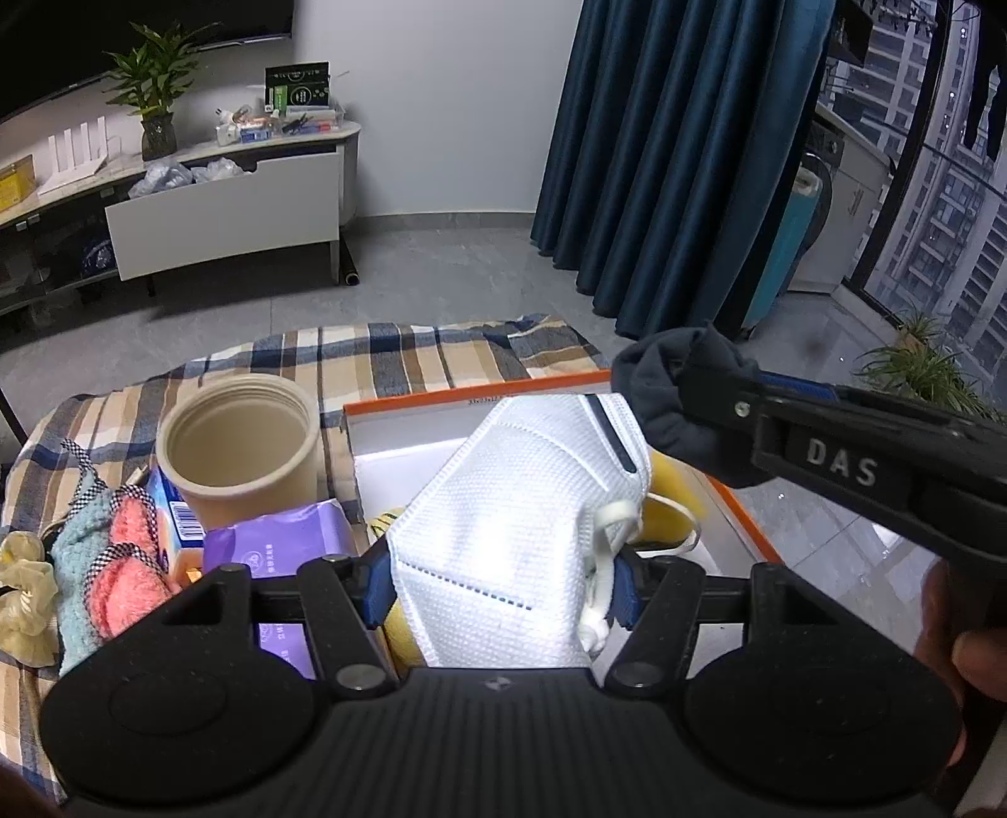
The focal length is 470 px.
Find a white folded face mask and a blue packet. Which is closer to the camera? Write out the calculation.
White folded face mask: at (517, 516), depth: about 12.5 cm
Blue packet: at (174, 510), depth: about 22.5 cm
Comparison: 12.5 < 22.5
Answer: white folded face mask
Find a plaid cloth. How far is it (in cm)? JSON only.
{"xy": [391, 353], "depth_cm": 43.3}
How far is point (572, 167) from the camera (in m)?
1.376
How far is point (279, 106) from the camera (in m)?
1.033
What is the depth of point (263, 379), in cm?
24.1
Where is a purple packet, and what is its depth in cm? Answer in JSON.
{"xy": [284, 548], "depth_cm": 17.4}
